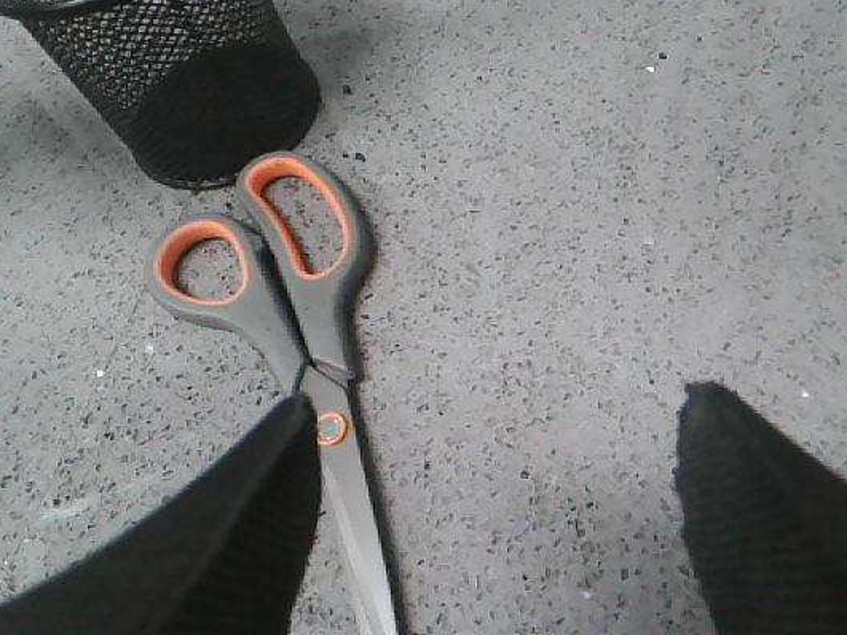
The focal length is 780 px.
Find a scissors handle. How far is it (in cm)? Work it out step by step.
Pixel: (324, 292)
Endpoints: (282, 279), (370, 240)
Size in pixels = √((370 − 282)² + (279 − 240)²) = 96 px
Physical size ≈ 3.4 cm
Distance = focal length × physical size ÷ size in pixels = 780 × 3.4 ÷ 96 = 27.6 cm
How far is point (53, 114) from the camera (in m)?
0.36
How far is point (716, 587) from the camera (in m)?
0.10
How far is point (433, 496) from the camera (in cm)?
23.7
